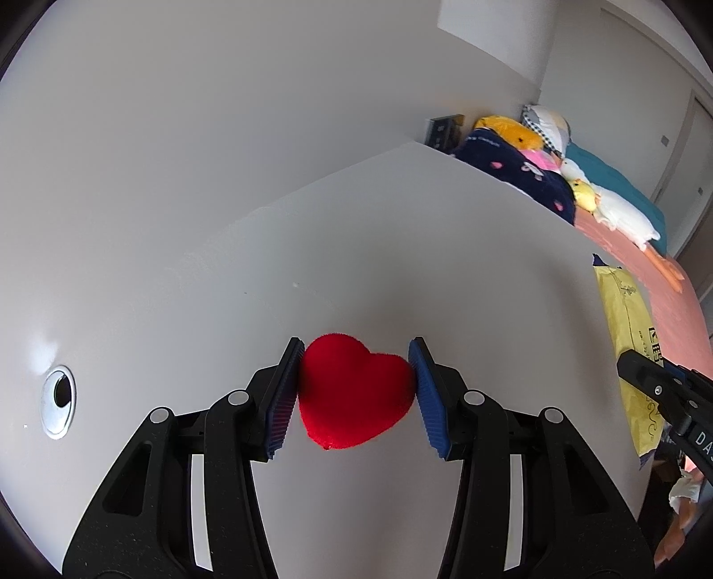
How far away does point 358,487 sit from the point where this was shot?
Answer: About 11.7cm.
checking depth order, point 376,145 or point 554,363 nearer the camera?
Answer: The closer one is point 554,363.
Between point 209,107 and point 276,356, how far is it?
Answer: Just about 18.7cm.
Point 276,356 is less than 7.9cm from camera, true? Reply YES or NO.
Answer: NO
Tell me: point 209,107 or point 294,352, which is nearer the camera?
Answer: Point 294,352, it seems.
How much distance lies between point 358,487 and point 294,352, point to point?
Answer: The distance is about 8.7cm.
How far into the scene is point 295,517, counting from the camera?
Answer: Maybe 10.2cm.
